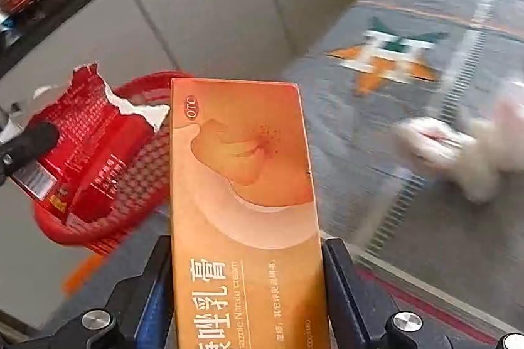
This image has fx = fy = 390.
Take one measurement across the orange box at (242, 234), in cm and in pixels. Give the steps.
Actual size ~ 4.2 cm
Opposite edges: (172, 239), (317, 230)
Size in pixels = sqrt((317 - 172)**2 + (239 - 230)**2) = 145 px
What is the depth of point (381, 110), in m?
0.264
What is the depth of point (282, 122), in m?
0.128
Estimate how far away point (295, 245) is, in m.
0.108
